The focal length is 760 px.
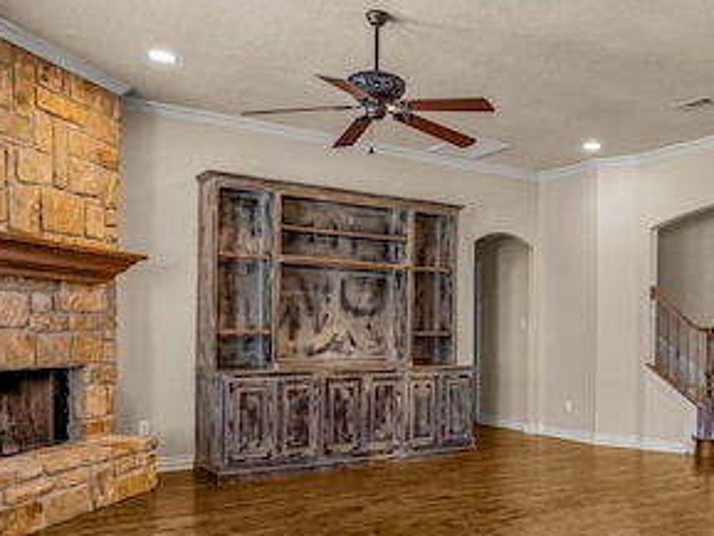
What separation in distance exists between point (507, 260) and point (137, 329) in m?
4.52

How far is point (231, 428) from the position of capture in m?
6.37

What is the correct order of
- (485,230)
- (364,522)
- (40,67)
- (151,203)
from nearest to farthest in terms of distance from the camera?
(364,522), (40,67), (151,203), (485,230)

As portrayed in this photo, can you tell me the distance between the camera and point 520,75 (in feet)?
17.9

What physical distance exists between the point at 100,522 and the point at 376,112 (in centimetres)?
303

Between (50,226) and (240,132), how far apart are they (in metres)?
2.09

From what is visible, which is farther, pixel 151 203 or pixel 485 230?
pixel 485 230

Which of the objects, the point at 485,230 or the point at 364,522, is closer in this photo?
the point at 364,522

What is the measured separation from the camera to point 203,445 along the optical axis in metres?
6.68

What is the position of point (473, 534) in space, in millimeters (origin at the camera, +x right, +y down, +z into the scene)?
(686, 1581, 4369)

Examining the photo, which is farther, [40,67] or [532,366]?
[532,366]

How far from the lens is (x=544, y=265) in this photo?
859 cm

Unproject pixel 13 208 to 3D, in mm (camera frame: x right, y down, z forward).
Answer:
(-2056, -341, 5355)

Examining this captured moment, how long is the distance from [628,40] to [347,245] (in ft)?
12.2

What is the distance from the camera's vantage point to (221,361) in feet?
23.3

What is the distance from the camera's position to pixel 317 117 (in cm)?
694

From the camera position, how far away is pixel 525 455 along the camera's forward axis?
7078 millimetres

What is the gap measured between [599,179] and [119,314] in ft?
15.8

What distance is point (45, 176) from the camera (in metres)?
5.64

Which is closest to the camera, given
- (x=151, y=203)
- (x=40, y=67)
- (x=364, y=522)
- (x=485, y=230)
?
(x=364, y=522)

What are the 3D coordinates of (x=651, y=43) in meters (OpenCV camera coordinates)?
(1.87, -1.43, 4.68)

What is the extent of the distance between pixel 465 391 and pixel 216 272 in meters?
2.58

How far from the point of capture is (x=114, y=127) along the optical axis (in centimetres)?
635
